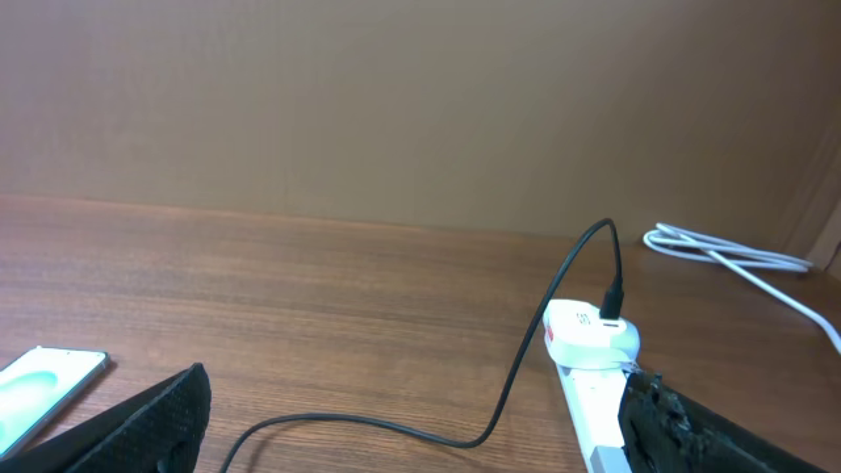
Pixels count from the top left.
fingertips to the phone:
36.9 centimetres.
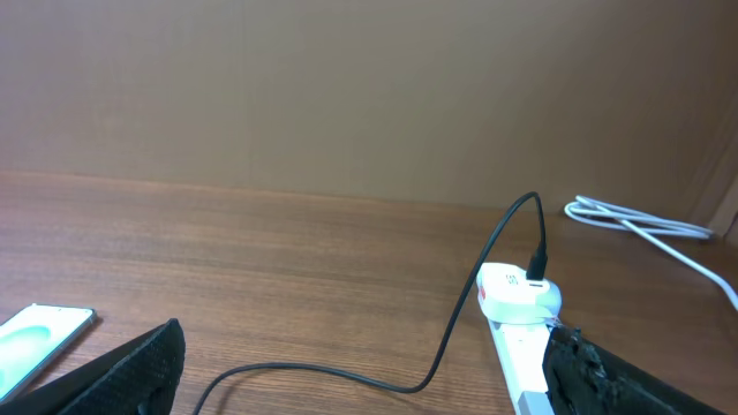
fingertips to the phone:
37.3 centimetres.
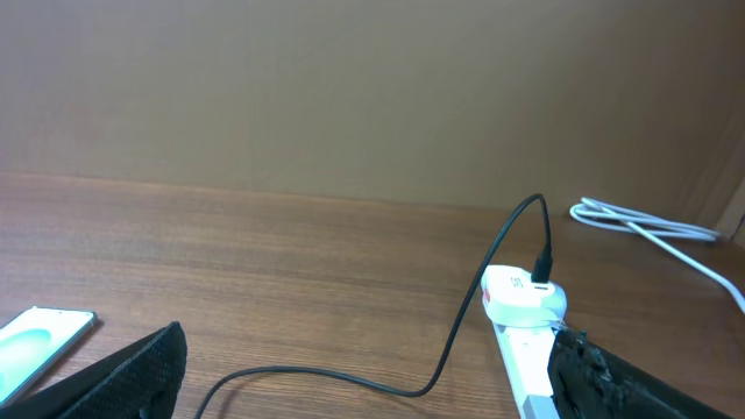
fingertips to the phone:
37.3 centimetres.
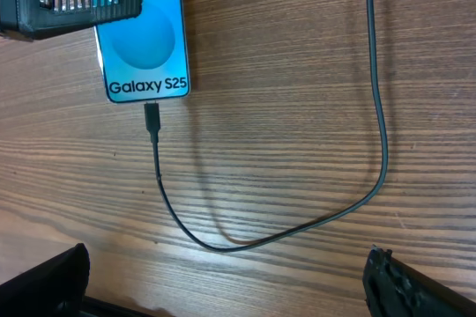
fingertips to the phone:
20.2 centimetres.
